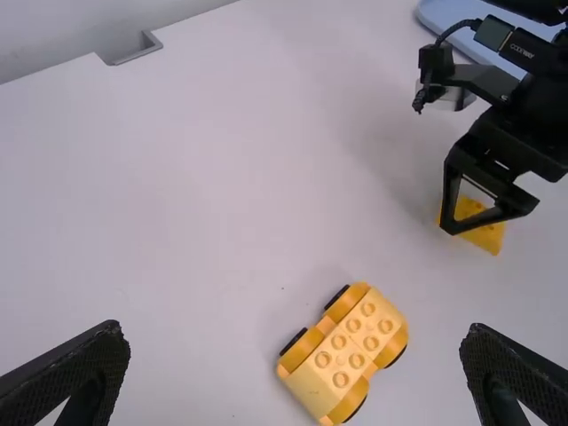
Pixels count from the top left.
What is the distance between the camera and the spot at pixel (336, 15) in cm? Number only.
46.9

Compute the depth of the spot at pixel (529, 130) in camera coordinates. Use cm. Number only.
23.6

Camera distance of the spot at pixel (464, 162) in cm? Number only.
25.4

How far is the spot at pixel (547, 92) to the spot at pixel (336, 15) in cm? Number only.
33.1

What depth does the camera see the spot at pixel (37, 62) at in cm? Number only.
35.3

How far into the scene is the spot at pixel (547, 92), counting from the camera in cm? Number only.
22.2

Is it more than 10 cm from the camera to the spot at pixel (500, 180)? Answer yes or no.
yes

